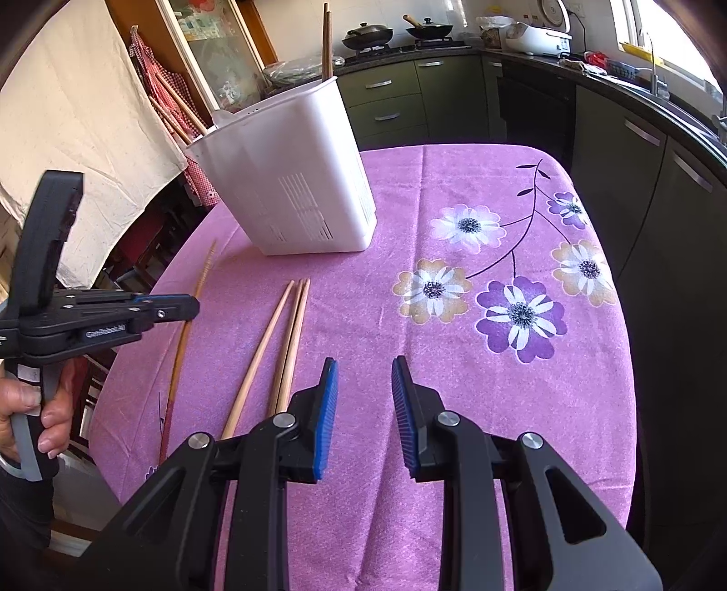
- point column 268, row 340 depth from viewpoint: 23.6 centimeters
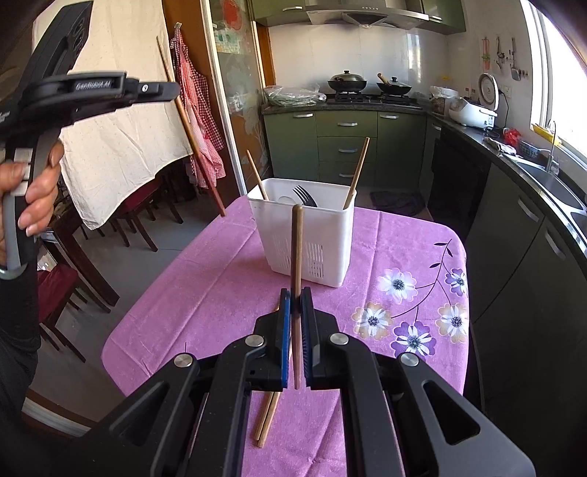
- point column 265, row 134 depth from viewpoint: 174.5 centimeters
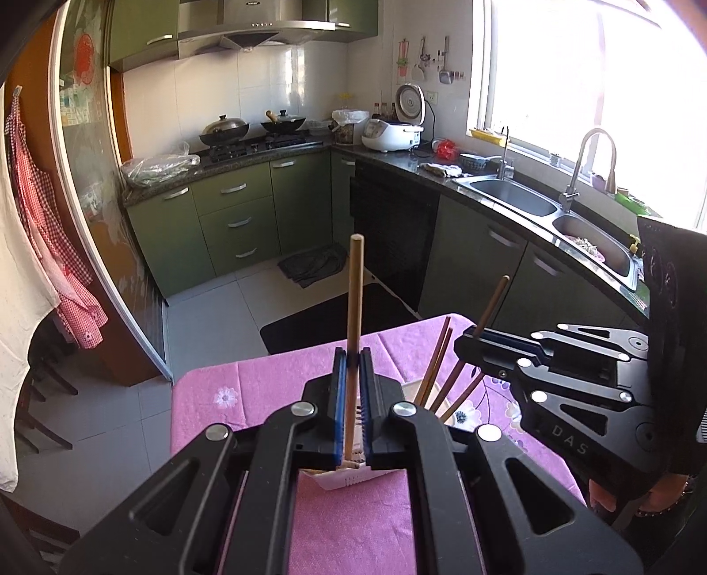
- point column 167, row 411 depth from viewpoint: 100.8 centimeters
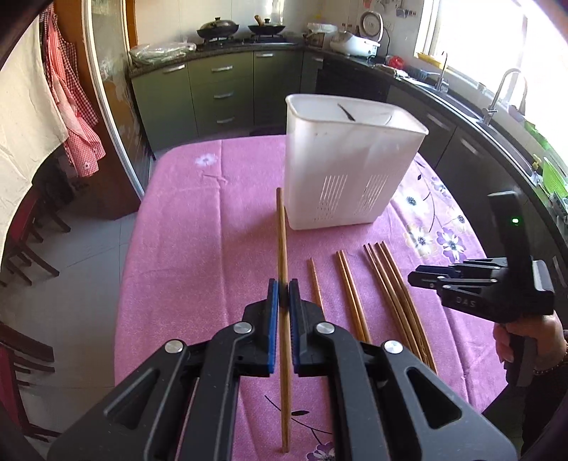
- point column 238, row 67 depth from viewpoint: 121.0 centimeters
